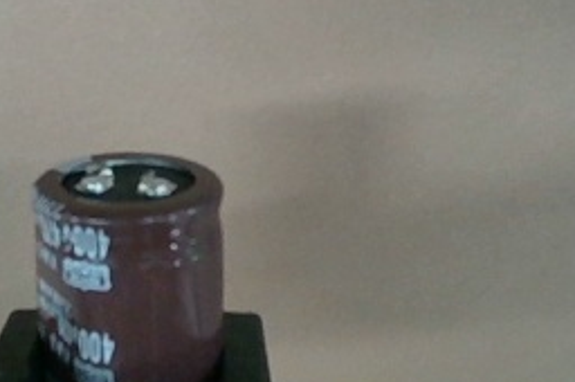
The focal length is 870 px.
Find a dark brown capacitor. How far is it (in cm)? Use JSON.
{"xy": [126, 221], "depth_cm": 13.1}
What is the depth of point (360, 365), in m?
0.236
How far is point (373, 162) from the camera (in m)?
0.226
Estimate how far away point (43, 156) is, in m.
0.231
